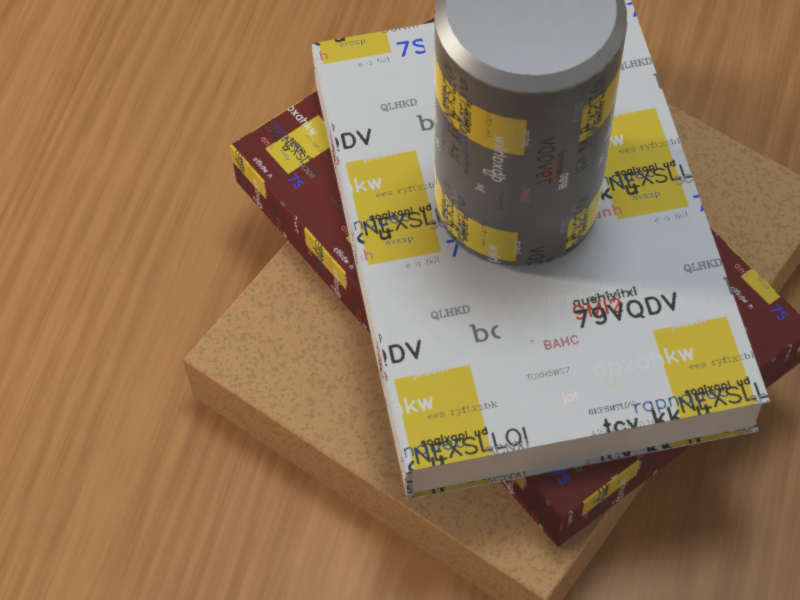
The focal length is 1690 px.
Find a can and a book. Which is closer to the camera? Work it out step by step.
Can: at (523, 122), depth ~ 57.8 cm
Book: at (545, 332), depth ~ 65.2 cm
Compare the depths: 57.8 < 65.2
Closer to the camera: can
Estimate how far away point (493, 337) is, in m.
0.651
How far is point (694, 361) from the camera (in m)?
0.644
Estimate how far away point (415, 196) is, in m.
0.684
